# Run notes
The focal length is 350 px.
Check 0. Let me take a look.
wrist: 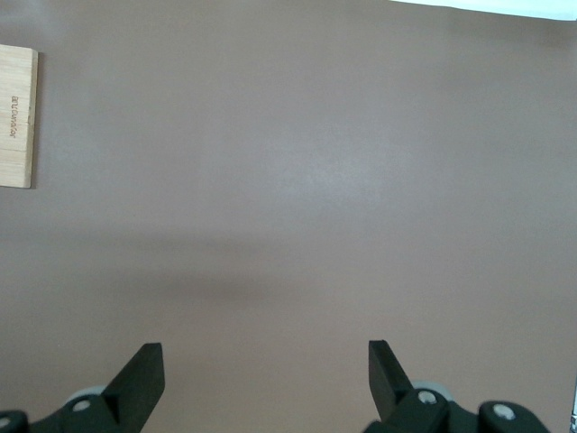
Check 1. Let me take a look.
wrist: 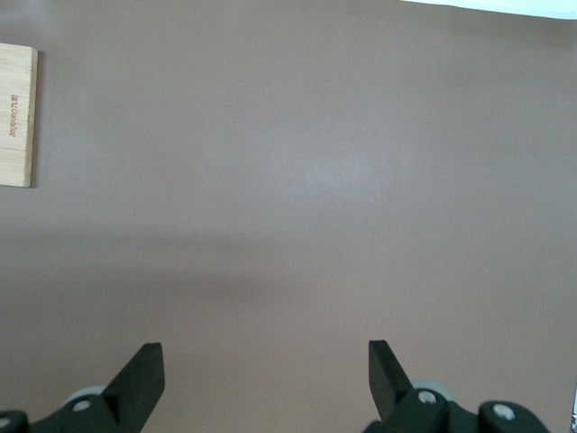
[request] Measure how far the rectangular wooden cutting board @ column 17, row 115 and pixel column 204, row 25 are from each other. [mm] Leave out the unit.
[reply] 357
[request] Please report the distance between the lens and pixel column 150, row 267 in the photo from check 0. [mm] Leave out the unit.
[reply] 632
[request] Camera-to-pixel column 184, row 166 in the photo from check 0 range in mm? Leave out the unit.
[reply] 624
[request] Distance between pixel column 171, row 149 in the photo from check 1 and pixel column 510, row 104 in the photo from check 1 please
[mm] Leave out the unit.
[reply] 624
